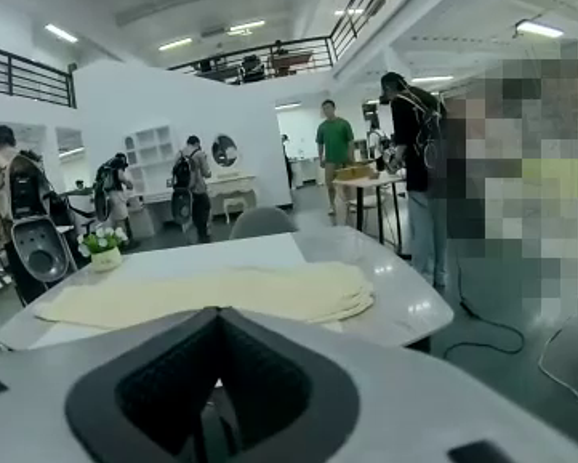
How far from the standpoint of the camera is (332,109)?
3350 millimetres

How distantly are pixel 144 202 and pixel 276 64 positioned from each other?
4.455 metres

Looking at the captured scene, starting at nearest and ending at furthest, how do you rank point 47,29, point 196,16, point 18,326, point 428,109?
point 18,326
point 428,109
point 47,29
point 196,16

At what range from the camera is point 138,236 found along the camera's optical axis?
3.683 metres

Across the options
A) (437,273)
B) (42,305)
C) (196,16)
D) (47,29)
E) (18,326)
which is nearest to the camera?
(18,326)

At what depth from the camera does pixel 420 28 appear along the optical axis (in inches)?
101.17

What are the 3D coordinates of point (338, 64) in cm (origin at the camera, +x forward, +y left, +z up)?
(460.2, -125.9, 349.0)

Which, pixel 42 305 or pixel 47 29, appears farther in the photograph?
pixel 47 29

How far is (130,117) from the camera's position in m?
3.482

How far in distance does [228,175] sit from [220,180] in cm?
22.1

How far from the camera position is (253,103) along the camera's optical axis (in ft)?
12.730

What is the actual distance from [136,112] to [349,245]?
451.2 centimetres

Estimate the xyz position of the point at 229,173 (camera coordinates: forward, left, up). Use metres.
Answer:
(4.076, 1.017, 1.008)

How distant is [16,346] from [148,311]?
14.60 inches

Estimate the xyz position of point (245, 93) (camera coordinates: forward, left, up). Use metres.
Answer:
(3.813, 0.671, 2.433)

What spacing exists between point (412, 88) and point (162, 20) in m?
7.725

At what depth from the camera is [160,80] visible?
134.05 inches

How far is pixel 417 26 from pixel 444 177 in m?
2.648

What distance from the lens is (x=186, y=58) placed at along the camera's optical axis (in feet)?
20.877

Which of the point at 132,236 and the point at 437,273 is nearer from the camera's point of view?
the point at 437,273

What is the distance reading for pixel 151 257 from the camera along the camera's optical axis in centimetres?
92.0

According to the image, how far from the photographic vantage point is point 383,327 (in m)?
0.474
